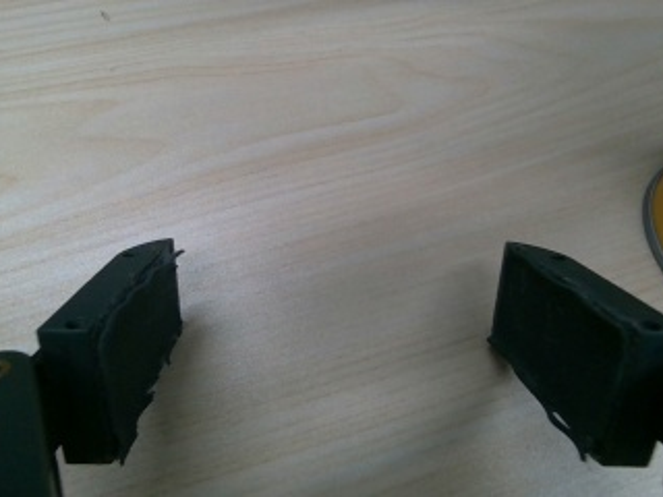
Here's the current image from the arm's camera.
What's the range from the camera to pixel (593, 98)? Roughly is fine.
Looks like 15 centimetres.
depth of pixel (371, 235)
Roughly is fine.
The depth is 12 centimetres.
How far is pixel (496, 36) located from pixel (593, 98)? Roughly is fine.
Straight line: 4 centimetres.
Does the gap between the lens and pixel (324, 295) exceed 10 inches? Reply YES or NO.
NO
